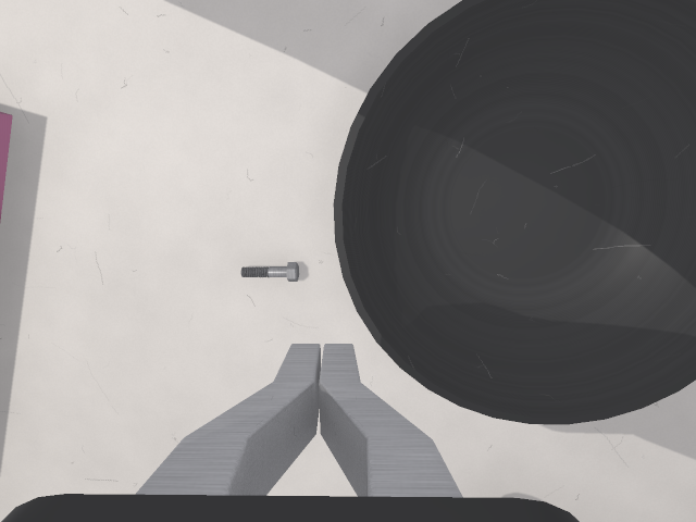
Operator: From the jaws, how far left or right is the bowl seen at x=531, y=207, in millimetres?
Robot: 83 mm right
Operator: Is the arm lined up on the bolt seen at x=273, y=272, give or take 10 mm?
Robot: nope
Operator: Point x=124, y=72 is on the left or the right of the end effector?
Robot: left
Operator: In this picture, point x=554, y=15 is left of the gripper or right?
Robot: right
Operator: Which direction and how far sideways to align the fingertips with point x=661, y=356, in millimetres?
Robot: 123 mm right
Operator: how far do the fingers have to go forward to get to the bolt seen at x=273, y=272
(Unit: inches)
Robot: 3.1 in
